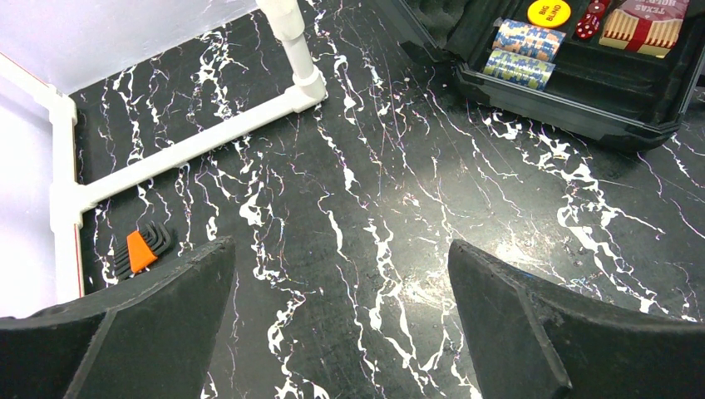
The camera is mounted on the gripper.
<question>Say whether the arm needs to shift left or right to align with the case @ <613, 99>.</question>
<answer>Right!</answer>
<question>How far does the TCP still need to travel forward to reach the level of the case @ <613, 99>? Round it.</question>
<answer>25 cm or so.</answer>
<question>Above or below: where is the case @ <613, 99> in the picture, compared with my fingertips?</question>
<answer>The case @ <613, 99> appears above the fingertips in the picture.</answer>
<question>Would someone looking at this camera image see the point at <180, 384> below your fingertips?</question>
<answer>Yes.</answer>
